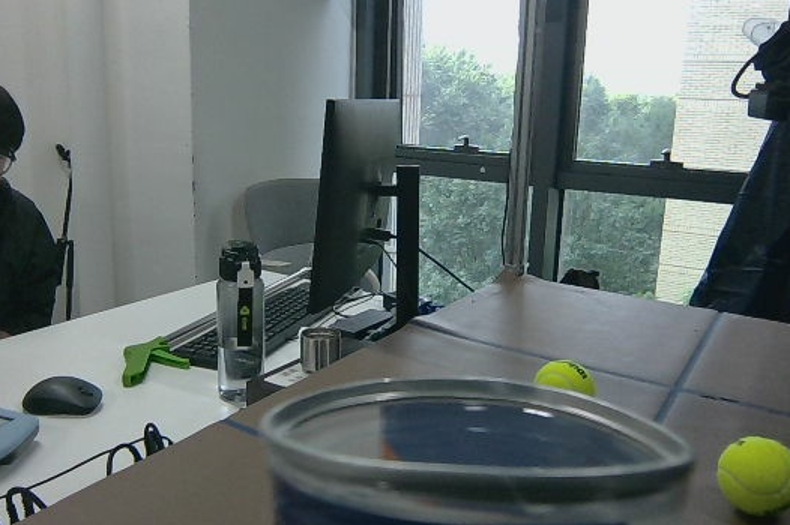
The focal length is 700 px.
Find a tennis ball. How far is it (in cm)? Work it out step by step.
Location: (759, 471)
Edge pixels: (759, 437), (759, 515)
Apparent size = 515 − 437 = 78 px
Physical size ≈ 6.6 cm
Distance from the camera = focal length × physical size / apparent size = 700 × 6.6 / 78 = 59.2 cm
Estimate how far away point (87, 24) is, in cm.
233.3
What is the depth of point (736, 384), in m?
0.905
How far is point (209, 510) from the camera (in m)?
0.600
